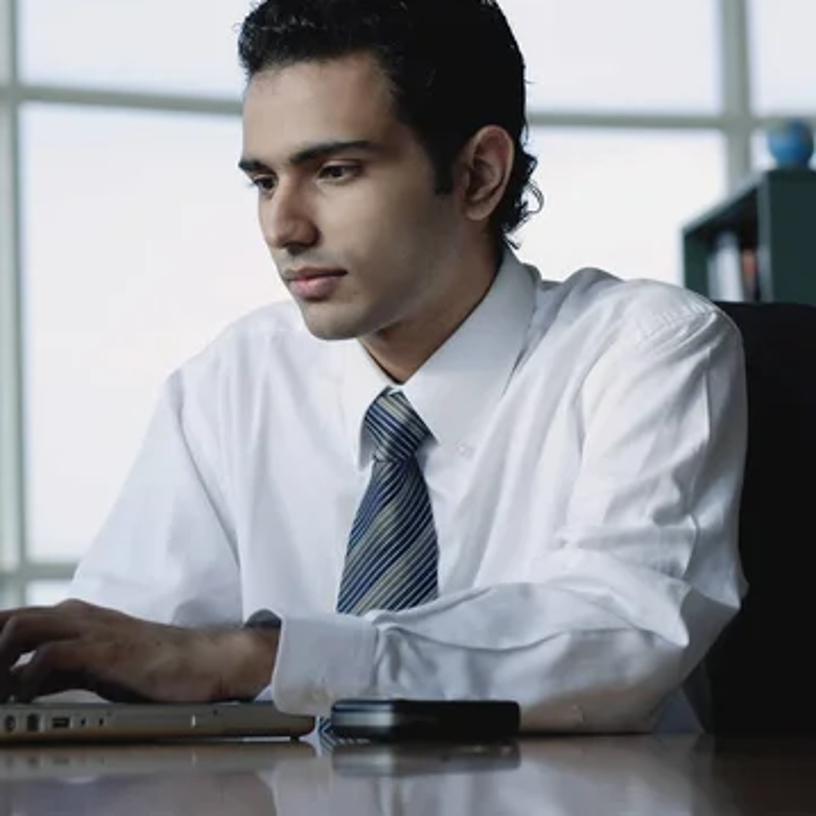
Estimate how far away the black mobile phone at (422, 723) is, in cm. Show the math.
Edge pixels: (327, 721), (521, 720)
Real span across the view ≈ 11.5 cm
Span in the image = √((521 − 327)² + (721 − 720)²) = 194 px
Focal length ≈ 4420 px
Distance from the camera = focal length × real span ÷ span in the image = 4420 × 11.5 ÷ 194 = 262.0 cm
